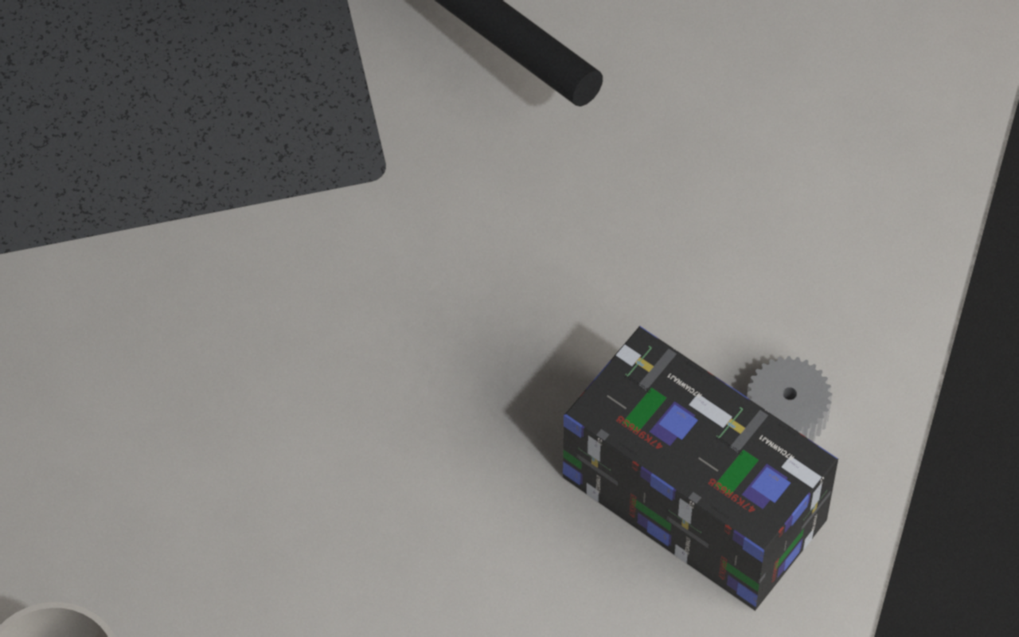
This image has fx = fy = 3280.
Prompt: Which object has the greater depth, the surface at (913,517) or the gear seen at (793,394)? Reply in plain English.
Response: Of the surface at (913,517) and the gear seen at (793,394), the one farther from the camera is the surface at (913,517).

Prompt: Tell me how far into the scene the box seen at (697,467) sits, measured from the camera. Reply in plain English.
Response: From where the picture was taken, the box seen at (697,467) is about 1.60 meters away.

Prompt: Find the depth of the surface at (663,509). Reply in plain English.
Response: Looking through the camera, the surface at (663,509) is about 1.62 meters away.

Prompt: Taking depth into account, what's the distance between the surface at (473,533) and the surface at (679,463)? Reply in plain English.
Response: Between the surface at (473,533) and the surface at (679,463), the distance is 0.13 meters.

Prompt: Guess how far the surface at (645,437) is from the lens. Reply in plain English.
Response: The surface at (645,437) appears at a camera distance of 1.61 meters.

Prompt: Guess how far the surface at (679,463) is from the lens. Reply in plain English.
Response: Looking through the camera, the surface at (679,463) is about 1.60 meters away.

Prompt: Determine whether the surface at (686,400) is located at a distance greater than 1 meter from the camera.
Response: Yes.

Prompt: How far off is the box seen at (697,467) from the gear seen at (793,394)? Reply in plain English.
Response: From the gear seen at (793,394) to the box seen at (697,467) it is 0.11 meters.

